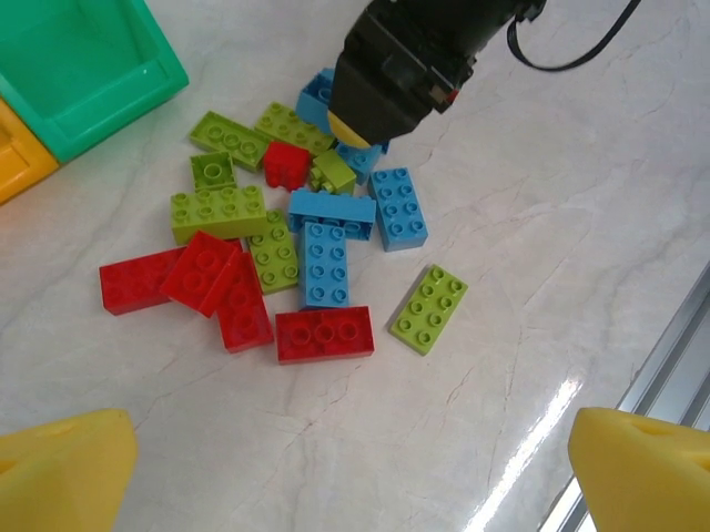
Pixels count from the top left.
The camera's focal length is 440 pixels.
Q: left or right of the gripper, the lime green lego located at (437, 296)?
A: From what I can see, right.
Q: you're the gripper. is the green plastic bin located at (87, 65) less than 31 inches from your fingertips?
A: Yes.
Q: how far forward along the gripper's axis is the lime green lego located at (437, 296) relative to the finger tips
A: Close to 8.4 inches.
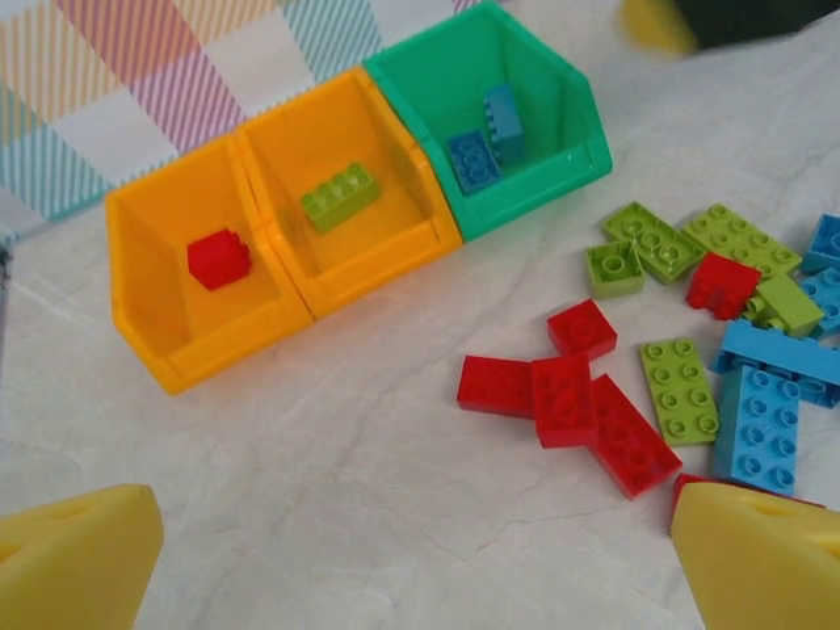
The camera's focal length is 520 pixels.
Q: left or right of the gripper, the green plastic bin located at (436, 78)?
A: From what I can see, right.
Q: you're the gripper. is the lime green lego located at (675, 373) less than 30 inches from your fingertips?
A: Yes.
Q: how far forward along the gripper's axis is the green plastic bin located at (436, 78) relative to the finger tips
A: Close to 16.8 inches.
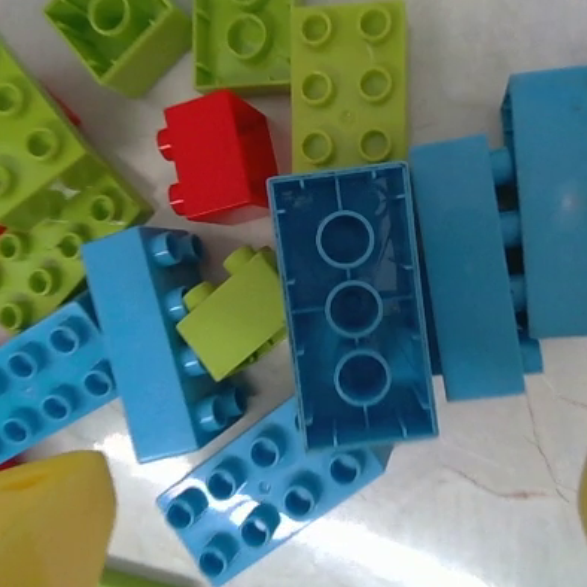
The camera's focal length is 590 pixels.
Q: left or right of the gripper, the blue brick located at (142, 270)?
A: From what I can see, left.
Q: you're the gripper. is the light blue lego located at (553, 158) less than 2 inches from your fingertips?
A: No.
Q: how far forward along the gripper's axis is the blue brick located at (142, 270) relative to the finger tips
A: Close to 2.9 inches.
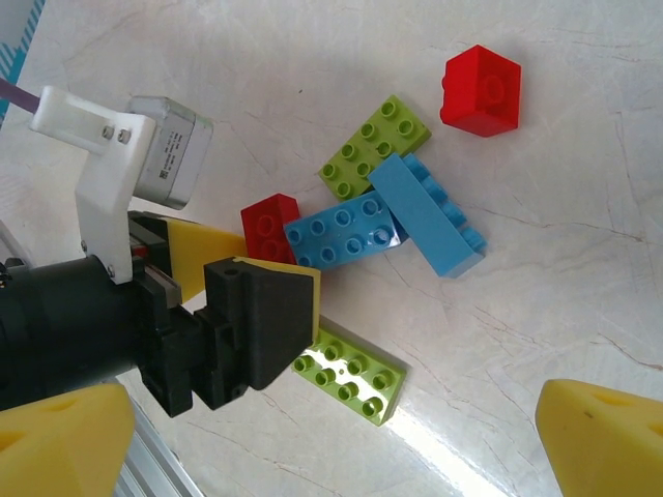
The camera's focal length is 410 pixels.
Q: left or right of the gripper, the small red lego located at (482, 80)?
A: From what I can see, right.
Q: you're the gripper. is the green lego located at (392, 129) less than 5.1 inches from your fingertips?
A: No.
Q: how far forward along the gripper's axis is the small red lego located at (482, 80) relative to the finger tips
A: Close to 5.2 inches.
